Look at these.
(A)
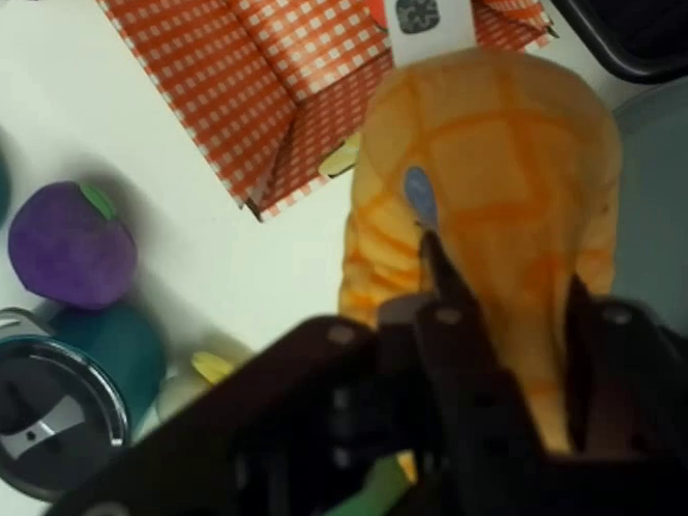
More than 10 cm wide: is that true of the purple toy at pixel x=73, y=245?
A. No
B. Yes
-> A.
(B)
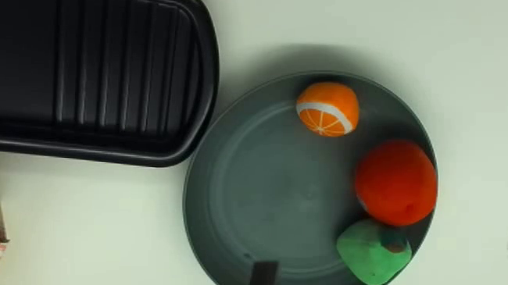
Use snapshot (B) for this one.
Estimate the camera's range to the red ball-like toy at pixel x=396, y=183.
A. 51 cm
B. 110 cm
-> A.
